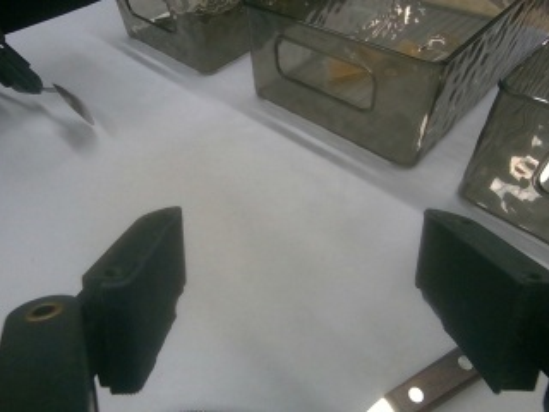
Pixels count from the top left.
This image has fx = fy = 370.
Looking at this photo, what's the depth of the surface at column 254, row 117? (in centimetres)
approximately 30.1 cm
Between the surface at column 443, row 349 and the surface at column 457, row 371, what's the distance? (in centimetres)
approximately 1.5 cm
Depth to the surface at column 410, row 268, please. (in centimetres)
approximately 20.4 cm
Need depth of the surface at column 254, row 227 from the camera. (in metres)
approximately 0.228 m
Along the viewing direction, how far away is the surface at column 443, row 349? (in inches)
approximately 6.9 in
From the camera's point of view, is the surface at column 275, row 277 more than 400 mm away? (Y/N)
N
